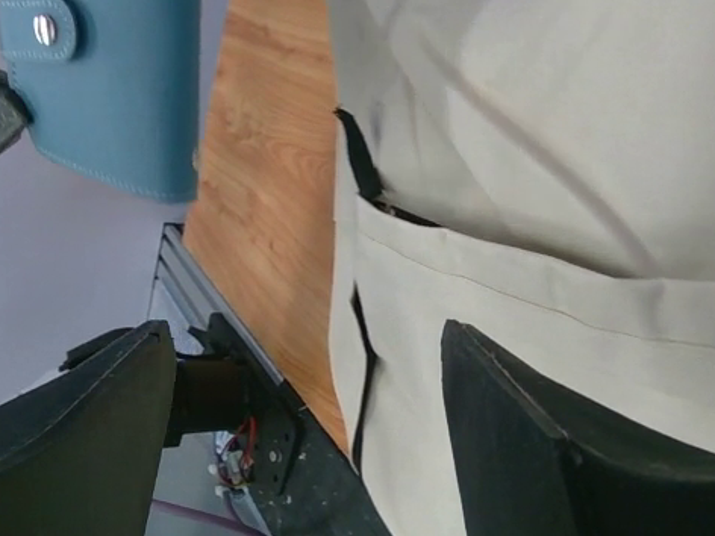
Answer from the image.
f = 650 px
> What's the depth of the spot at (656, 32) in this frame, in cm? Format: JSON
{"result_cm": 17}
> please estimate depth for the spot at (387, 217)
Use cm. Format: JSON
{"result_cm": 26}
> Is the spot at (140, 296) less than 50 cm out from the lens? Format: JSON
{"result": false}
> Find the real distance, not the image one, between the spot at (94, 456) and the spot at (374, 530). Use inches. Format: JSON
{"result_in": 14}
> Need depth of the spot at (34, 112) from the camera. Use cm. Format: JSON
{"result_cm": 22}
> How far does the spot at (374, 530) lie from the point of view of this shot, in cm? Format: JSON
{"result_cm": 42}
